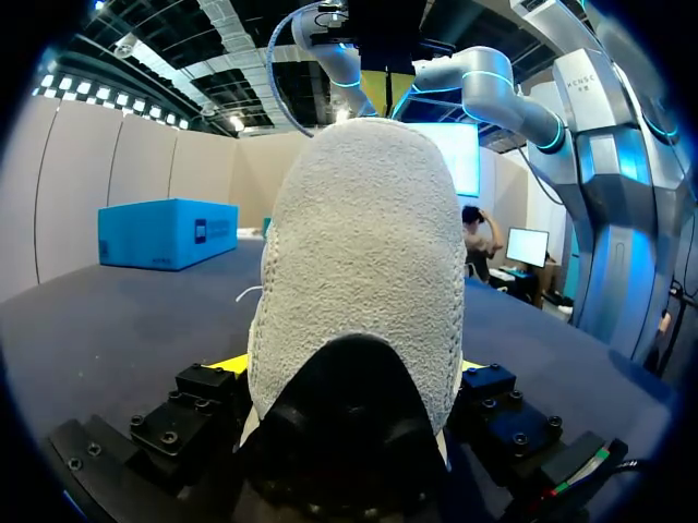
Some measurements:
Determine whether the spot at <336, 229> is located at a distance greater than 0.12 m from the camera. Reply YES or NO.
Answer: NO.
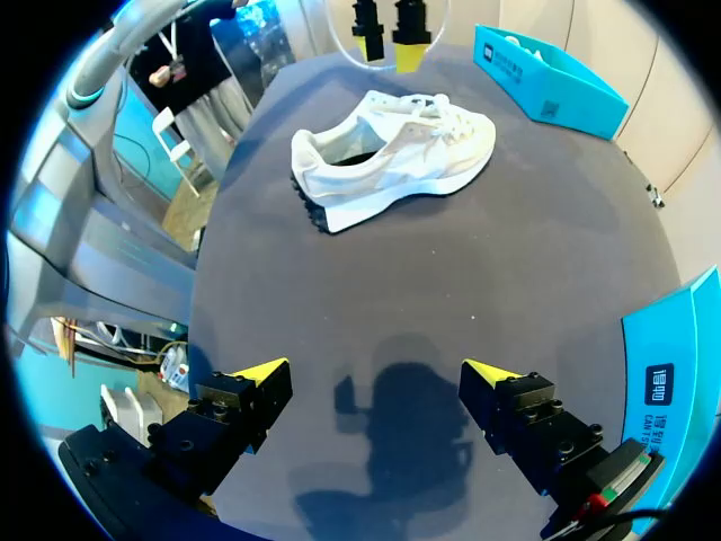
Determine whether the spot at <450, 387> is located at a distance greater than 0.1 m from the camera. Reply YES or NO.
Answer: YES.
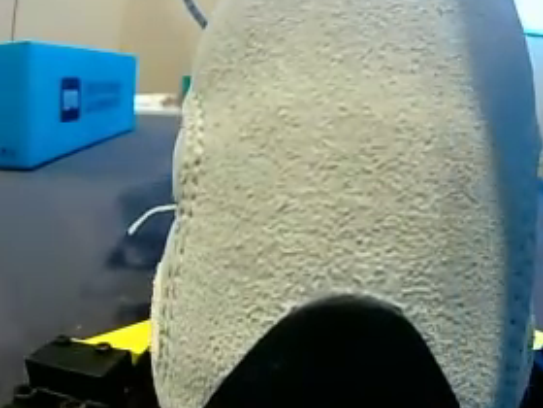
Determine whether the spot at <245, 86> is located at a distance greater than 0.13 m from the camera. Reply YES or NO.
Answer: NO.
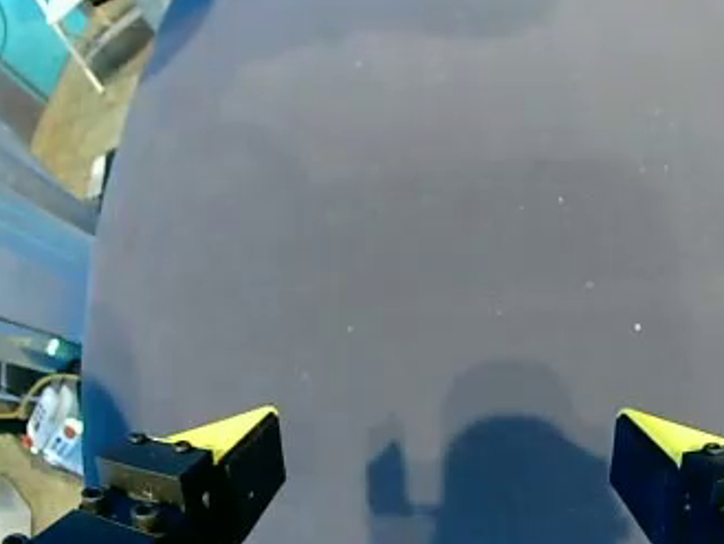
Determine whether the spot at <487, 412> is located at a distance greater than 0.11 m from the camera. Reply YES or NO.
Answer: YES.
